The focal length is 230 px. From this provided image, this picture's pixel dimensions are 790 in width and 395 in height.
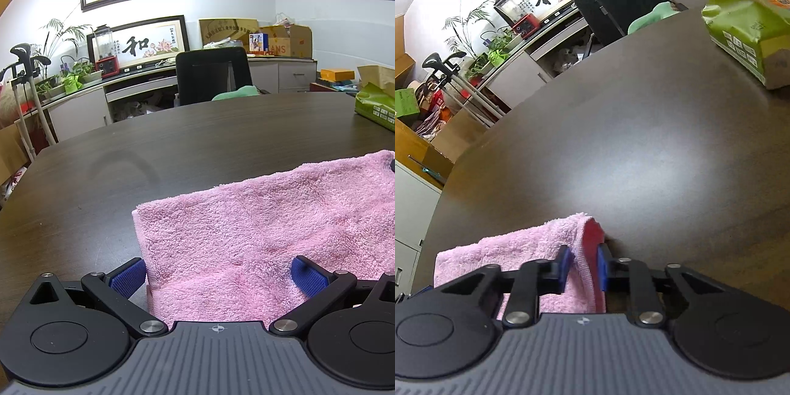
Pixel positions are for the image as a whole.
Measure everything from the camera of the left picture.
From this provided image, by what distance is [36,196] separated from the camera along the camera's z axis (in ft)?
0.98

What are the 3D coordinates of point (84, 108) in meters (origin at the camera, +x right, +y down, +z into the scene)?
(-0.748, -0.576, 1.268)

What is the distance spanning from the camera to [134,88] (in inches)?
52.80

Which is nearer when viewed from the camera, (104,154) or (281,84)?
(104,154)

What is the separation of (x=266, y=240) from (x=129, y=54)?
201.3 centimetres

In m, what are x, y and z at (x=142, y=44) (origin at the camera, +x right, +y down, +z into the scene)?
(-0.499, -1.300, 1.582)

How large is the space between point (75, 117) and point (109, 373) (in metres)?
1.57

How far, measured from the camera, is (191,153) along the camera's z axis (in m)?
0.32

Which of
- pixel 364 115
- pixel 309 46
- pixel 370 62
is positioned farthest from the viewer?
pixel 309 46

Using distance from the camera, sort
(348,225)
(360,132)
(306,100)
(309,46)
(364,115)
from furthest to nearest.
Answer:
1. (309,46)
2. (306,100)
3. (364,115)
4. (360,132)
5. (348,225)

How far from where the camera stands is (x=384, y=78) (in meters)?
0.32

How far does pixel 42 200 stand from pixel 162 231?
0.24 metres

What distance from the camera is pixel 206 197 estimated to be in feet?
0.62

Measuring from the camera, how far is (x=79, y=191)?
0.939ft

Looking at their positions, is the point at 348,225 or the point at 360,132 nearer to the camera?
the point at 348,225

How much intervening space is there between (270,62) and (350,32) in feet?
2.32

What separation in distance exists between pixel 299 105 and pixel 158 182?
41.3cm

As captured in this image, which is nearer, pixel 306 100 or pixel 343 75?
pixel 306 100

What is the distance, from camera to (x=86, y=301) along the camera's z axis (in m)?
0.09

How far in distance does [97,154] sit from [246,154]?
25.8cm

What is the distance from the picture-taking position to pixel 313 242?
0.473 ft

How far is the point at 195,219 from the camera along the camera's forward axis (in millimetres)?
175

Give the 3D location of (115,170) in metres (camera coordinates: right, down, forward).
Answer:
(-0.119, -0.039, 0.316)
